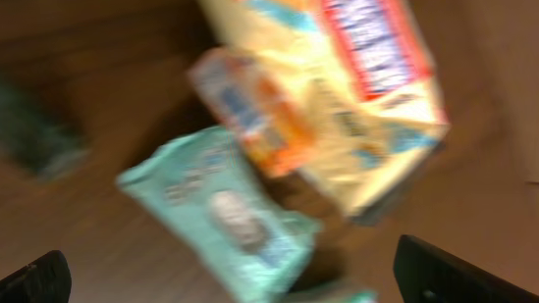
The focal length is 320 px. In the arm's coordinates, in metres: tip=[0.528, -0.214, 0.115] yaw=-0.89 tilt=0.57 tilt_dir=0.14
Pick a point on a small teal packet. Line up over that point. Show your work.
Small teal packet: at (193, 184)
Where the gripper would land: (169, 220)
Offset right in the picture: about 0.013 m
Offset up in the picture: about 0.022 m
Picture right, in the arm's axes = (cos(yaw), sin(yaw)) = (cos(-0.89), sin(-0.89)) = (0.629, -0.777)
Picture up, in the arm's axes = (-sin(yaw), cos(yaw)) = (0.777, 0.629)
Move = offset right * picture right + offset up * picture up = 0.013 * (0.629, -0.777) + 0.022 * (0.777, 0.629) = (0.025, 0.004) m
Goal = tip + move = (0.528, -0.214) + (0.025, 0.004) = (0.553, -0.210) m
Length of the move = sqrt(0.025^2 + 0.004^2) = 0.025 m
Already lined up (within 0.02 m)? 0.025 >= 0.02, so no
